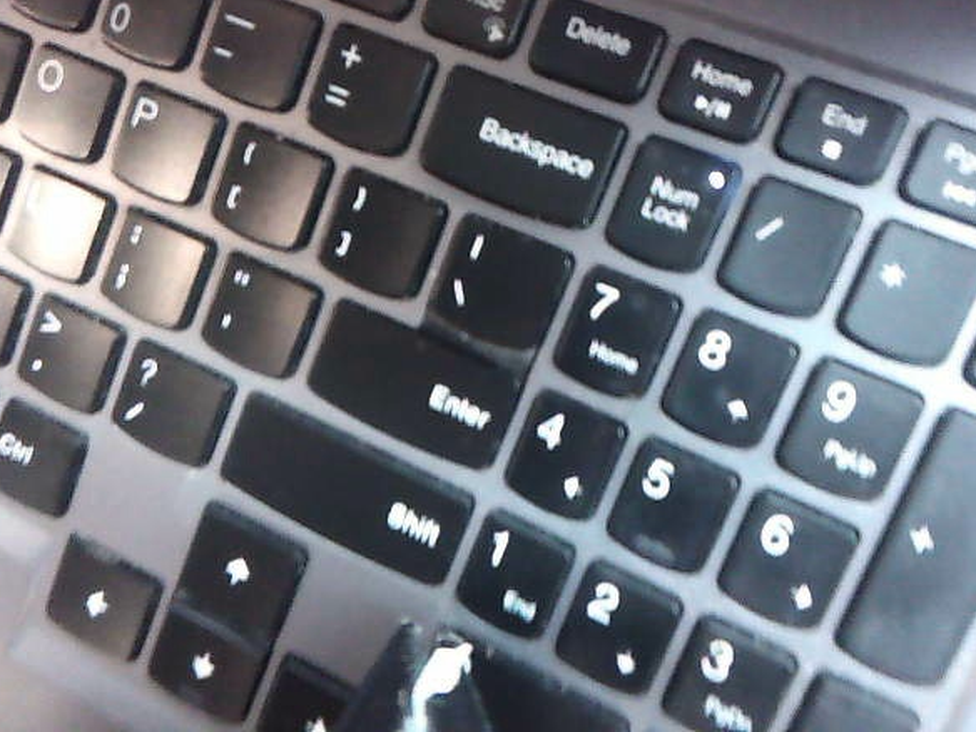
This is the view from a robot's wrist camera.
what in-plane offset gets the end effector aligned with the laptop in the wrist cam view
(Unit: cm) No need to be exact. 1 right; 3 up
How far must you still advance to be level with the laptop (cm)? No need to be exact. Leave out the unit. 3
